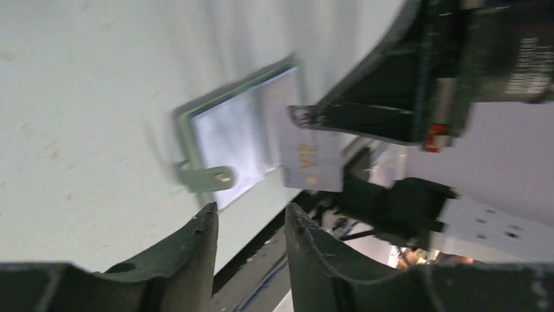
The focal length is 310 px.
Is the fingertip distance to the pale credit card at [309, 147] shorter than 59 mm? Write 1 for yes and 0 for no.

0

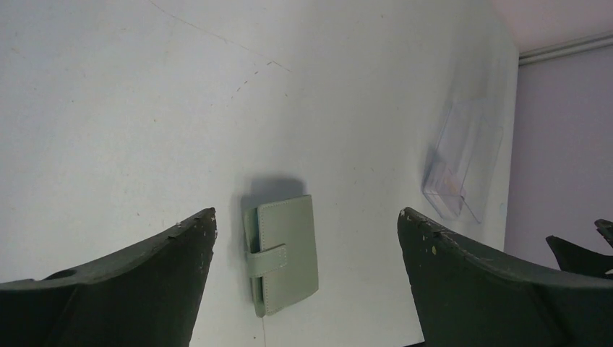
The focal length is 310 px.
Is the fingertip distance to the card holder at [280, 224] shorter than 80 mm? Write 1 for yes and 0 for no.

0

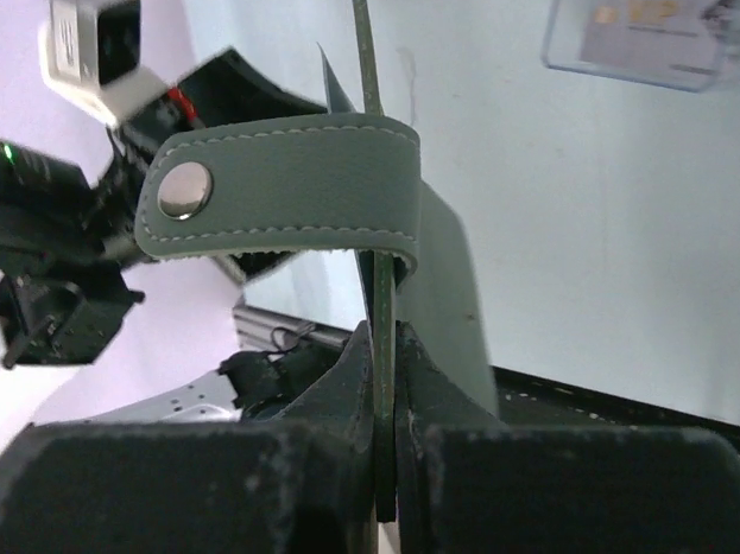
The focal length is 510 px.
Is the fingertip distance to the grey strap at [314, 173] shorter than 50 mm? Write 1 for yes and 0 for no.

0

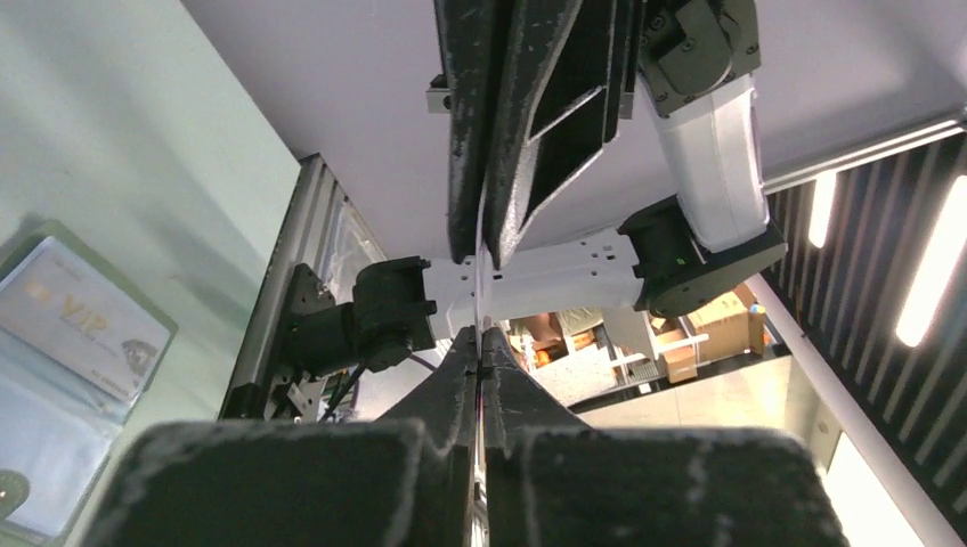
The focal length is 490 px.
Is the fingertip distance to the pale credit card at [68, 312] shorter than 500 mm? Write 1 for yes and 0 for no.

1

